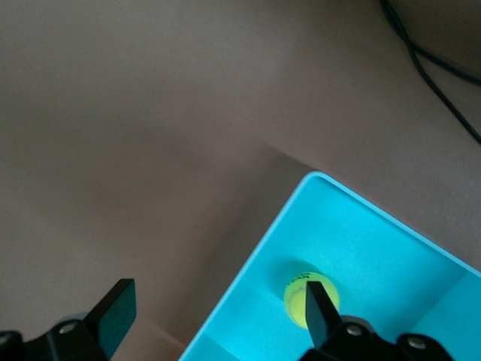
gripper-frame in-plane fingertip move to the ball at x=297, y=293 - 0.074 m right, then 0.085 m down
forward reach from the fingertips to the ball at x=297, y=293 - 0.153 m
